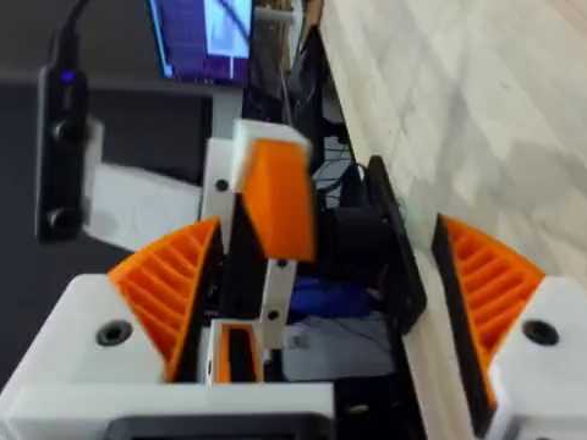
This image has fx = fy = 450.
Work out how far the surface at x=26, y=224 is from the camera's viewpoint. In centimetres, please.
about 242.0 cm

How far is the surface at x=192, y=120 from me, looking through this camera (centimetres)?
about 329.3 cm

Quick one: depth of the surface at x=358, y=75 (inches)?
about 23.7 in

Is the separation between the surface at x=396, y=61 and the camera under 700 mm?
yes

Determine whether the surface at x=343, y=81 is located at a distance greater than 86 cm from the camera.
no

